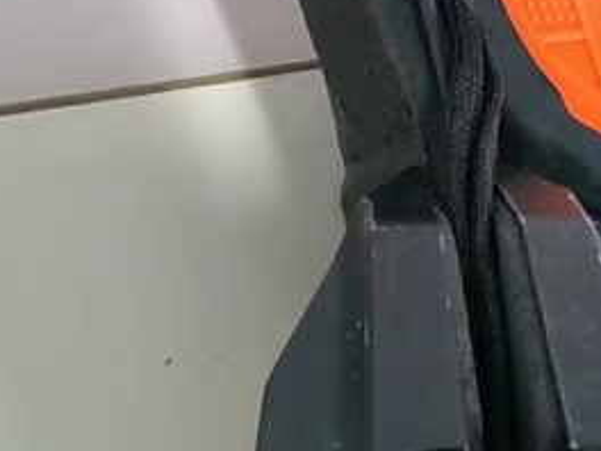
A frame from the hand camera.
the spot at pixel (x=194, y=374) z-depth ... 12.2 centimetres.
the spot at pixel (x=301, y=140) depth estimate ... 14.4 centimetres.
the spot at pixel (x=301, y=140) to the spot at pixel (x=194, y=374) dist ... 4.2 centimetres.
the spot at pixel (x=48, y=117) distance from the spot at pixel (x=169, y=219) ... 2.3 centimetres.
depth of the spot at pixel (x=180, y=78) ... 14.2 centimetres.
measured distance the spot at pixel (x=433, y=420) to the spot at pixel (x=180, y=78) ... 9.3 centimetres.
